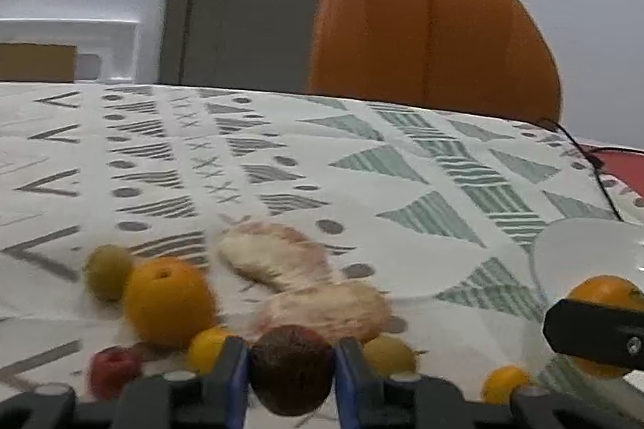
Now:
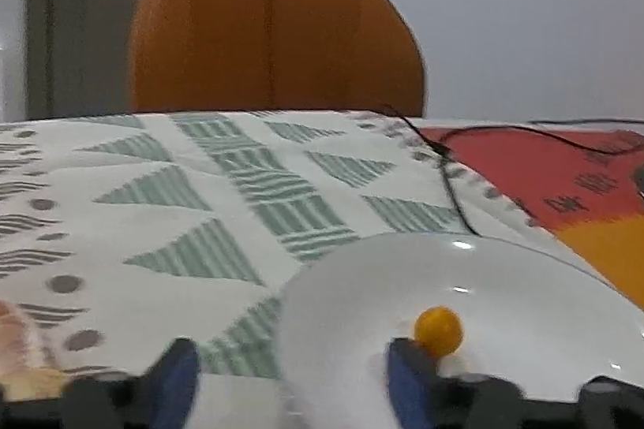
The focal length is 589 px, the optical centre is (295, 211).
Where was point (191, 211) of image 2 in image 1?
[414, 183]
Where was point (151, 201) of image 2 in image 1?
[379, 170]
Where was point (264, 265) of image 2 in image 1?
[482, 232]
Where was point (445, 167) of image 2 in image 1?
[599, 177]
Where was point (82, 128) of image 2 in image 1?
[294, 103]
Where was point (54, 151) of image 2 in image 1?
[277, 118]
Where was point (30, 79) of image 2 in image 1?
[164, 54]
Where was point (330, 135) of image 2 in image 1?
[502, 138]
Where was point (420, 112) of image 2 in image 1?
[554, 130]
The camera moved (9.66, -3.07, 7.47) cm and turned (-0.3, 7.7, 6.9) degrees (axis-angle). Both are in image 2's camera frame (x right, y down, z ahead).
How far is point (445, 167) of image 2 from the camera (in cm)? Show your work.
Same point in image 1: (599, 177)
Lens distortion: too large to triangulate
Depth ≈ 49.9 cm
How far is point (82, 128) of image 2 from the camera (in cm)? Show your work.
Same point in image 1: (294, 103)
Lens distortion: too large to triangulate
Depth ≈ 48.9 cm
